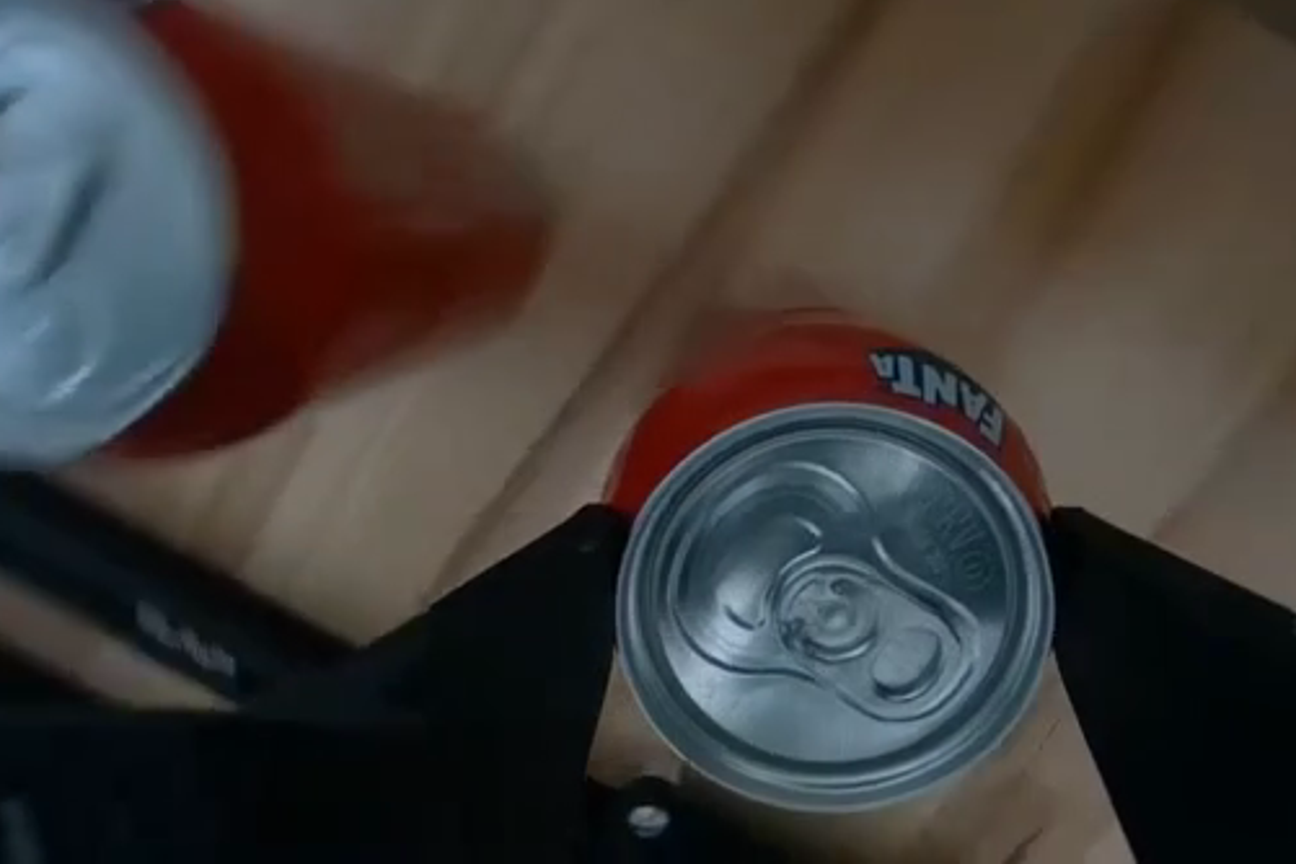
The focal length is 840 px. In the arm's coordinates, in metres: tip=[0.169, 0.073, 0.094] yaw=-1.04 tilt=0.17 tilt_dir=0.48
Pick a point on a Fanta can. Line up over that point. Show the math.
Fanta can: pixel (836, 609)
Going straight down, the gripper lands at: (835, 552)
Offset right in the picture ≈ -0.001 m
Offset up in the picture ≈ -0.004 m
Picture right, in the arm's axes = (cos(yaw), sin(yaw)) = (cos(-1.04), sin(-1.04)) = (0.506, -0.862)
Picture up, in the arm's axes = (-sin(yaw), cos(yaw)) = (0.862, 0.506)
Move = offset right × picture right + offset up × picture up = -0.001 × (0.506, -0.862) + (-0.004) × (0.862, 0.506) = (-0.004, -0.001) m
Goal = tip + move = (0.169, 0.073) + (-0.004, -0.001) = (0.165, 0.072) m
Length of the move = √((-0.004)² + (-0.001)²) = 0.004 m
Already lined up (within 0.02 m)? 0.004 < 0.02, so yes
